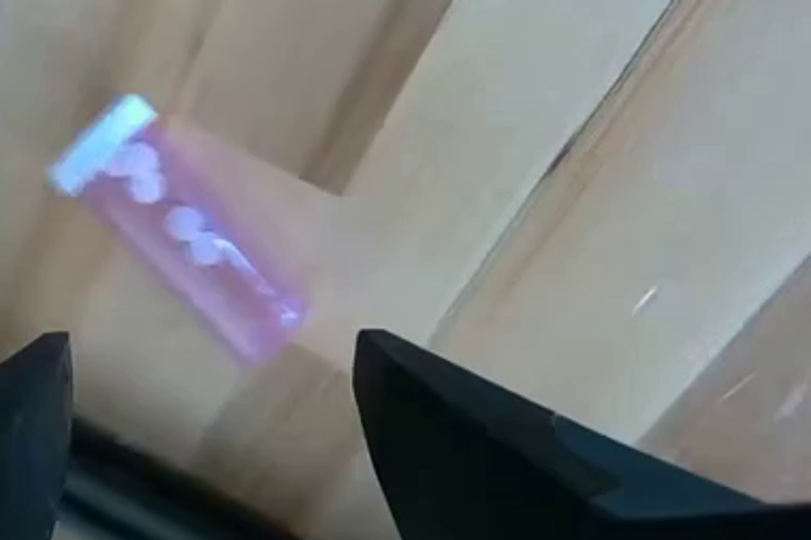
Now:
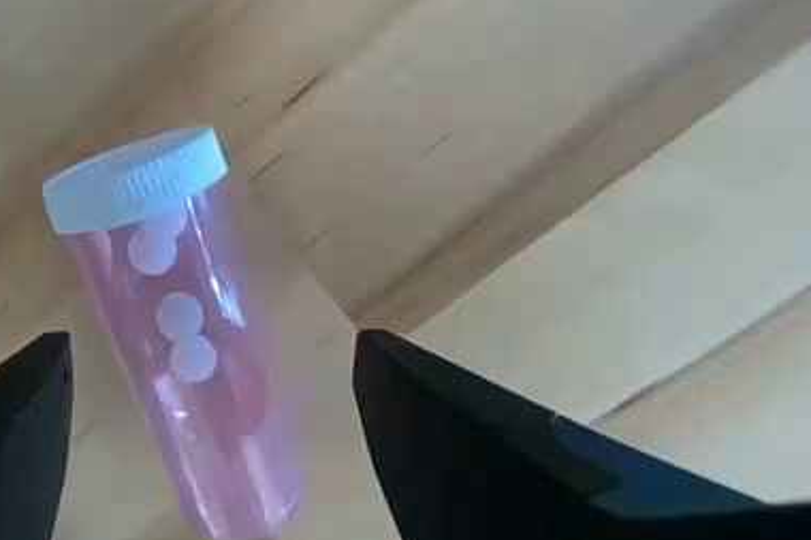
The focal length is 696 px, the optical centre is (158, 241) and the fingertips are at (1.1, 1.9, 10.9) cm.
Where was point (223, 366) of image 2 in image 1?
[223, 247]
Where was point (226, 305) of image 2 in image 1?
[211, 203]
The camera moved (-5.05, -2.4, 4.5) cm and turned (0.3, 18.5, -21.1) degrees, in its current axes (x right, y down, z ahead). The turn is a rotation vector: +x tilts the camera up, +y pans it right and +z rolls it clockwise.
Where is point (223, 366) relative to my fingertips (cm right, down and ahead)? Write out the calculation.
Same point in image 1: (223, 247)
Lens distortion: small
Corrected for the turn = (223, 247) rotated by (-0.3, -18.5, 21.1) degrees = (-7, 232)
Disparity in x = -7 - 223 = -230 px
Pixels from centre = -7 - 158 = -165 px
Depth = (focal length * move right - pixels from centre * move ahead) / disparity = (696 * (-5.05) - (-165) * 4.5) / (-230) = (-3514.8 - (-742.5)) / (-230) = -2772.3 / (-230) = 12.1 cm
Right of the camera = (x - centre x) * depth / focal length = (223 - 158) * 12.1 / 696 = 1.1 cm
Down from the camera = (y - centre y) * depth / focal length = (366 - 241) * 12.1 / 696 = 2.2 cm
From the fingertips = (right, down, depth) - fingertips = (1.1, 2.2, 12.1) - (1.1, 1.9, 10.9) = (0.0, 0.3, 1.2) cm
If I closed now, would that point be between the fingertips? maybe
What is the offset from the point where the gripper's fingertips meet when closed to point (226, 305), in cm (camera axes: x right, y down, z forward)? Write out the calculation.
Same point in image 1: (211, 203)
Lens distortion: small
Corrected for the turn = (211, 203) rotated by (-0.3, -18.5, 21.1) degrees = (-2, 186)
Disparity in x = -2 - 226 = -228 px
Pixels from centre = -2 - 158 = -160 px
Depth = (focal length * move right - pixels from centre * move ahead) / disparity = (696 * (-5.05) - (-160) * 4.5) / (-228) = (-3514.8 - (-720)) / (-228) = -2794.8 / (-228) = 12.3 cm
Right of the camera = (x - centre x) * depth / focal length = (226 - 158) * 12.3 / 696 = 1.2 cm
Down from the camera = (y - centre y) * depth / focal length = (305 - 241) * 12.3 / 696 = 1.1 cm
From the fingertips = (right, down, depth) - fingertips = (1.2, 1.1, 12.3) - (1.1, 1.9, 10.9) = (0.1, -0.8, 1.4) cm
If I closed now, would that point be between the fingertips? maybe
